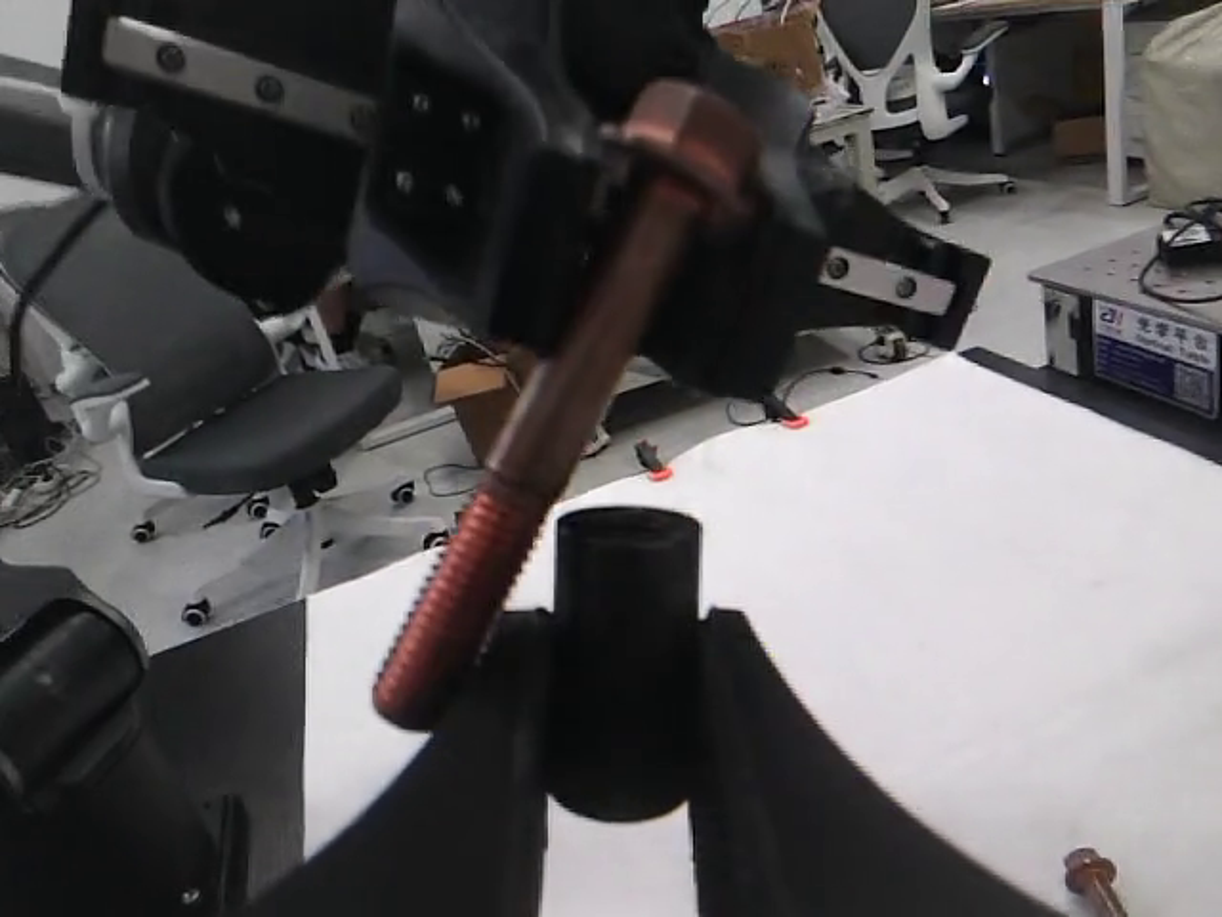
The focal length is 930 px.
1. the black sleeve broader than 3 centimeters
nope
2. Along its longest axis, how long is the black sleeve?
about 3.7 centimeters
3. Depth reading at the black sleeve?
about 10.9 centimeters
